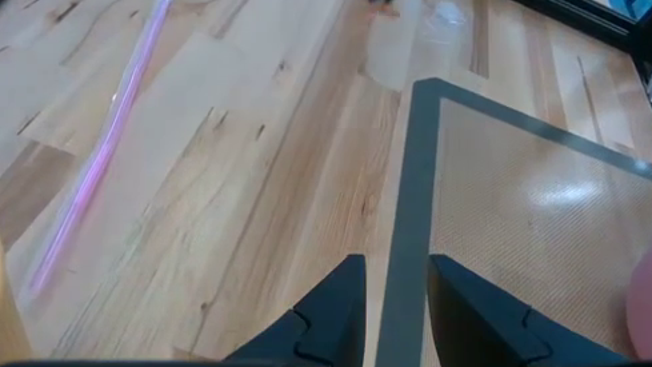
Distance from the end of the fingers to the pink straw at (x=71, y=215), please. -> 20.4 cm
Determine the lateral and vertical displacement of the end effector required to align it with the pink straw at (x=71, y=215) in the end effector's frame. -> left 16.6 cm, then down 3.0 cm
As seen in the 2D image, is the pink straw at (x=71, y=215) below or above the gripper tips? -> above
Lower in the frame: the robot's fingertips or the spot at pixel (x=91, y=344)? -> the spot at pixel (x=91, y=344)
